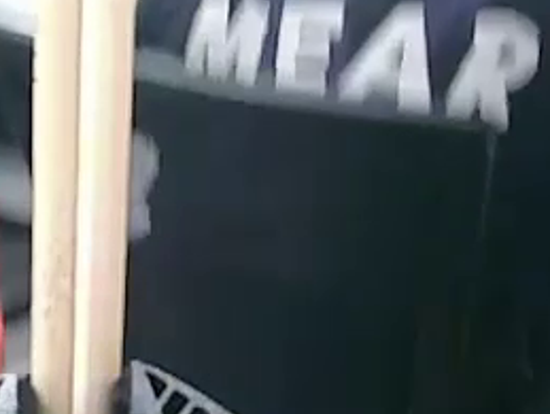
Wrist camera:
<question>Tell me the distance from the viewpoint to the surface at (x=357, y=143).
a. 666 mm
b. 1348 mm
c. 163 mm
d. 329 mm</question>
<answer>a</answer>
<question>Tell me the distance from the viewpoint to the surface at (x=366, y=226).
a. 374 mm
b. 204 mm
c. 687 mm
d. 111 mm</question>
<answer>c</answer>
<question>Tell me the distance from the viewpoint to the surface at (x=444, y=190).
a. 1045 mm
b. 673 mm</question>
<answer>b</answer>
<question>Tell me the distance from the viewpoint to the surface at (x=425, y=147).
a. 335 mm
b. 471 mm
c. 662 mm
d. 238 mm</question>
<answer>c</answer>
<question>Tell me the distance from the viewpoint to the surface at (x=406, y=22).
a. 167 mm
b. 697 mm
c. 341 mm
d. 1424 mm</question>
<answer>b</answer>
<question>Tell me the distance from the viewpoint to the surface at (x=423, y=213).
a. 1692 mm
b. 681 mm
c. 1073 mm
d. 2667 mm</question>
<answer>b</answer>
<question>Estimate how far from the lens the surface at (x=334, y=187) is.
a. 477 mm
b. 335 mm
c. 680 mm</question>
<answer>c</answer>
<question>What's the as-the-crow-flies distance from the surface at (x=366, y=226) to the surface at (x=425, y=147)?
a. 69 mm
b. 145 mm</question>
<answer>a</answer>
